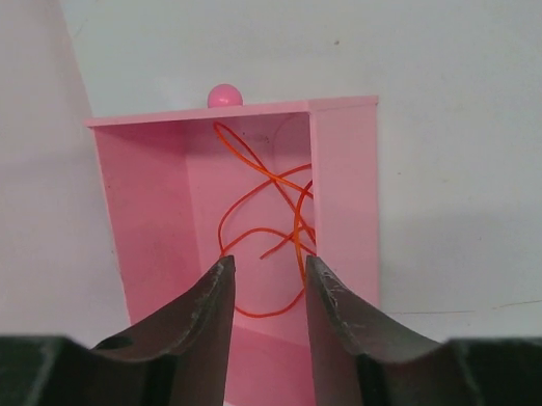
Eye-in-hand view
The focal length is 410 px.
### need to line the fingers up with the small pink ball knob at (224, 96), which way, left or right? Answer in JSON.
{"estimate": "left"}

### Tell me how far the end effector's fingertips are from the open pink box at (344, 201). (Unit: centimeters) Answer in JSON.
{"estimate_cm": 5.5}

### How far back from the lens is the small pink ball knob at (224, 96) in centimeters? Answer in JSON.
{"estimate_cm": 21.3}

